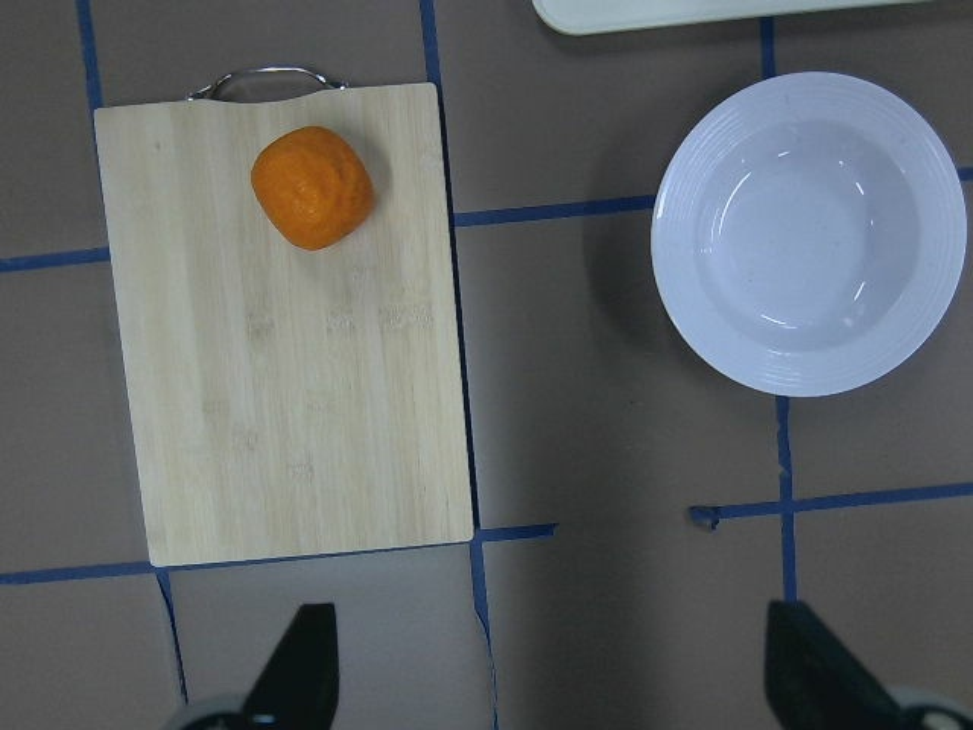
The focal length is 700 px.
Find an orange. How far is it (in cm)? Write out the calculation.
Position in the image: (309, 178)
Edge pixels: (280, 137), (345, 234)
Size in the image = √((345 − 280)² + (234 − 137)²) = 117 px
Real size ≈ 6.9 cm
Distance = focal length × real size / size in the image = 700 × 6.9 / 117 = 41.3 cm
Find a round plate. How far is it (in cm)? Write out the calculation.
Position in the image: (809, 221)
Edge pixels: (809, 73), (809, 394)
Size in the image = 394 − 73 = 321 px
Real size ≈ 22.0 cm
Distance = focal length × real size / size in the image = 700 × 22.0 / 321 = 48.0 cm
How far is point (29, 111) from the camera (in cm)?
49.8
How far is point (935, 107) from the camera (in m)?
0.51
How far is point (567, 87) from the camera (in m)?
0.51
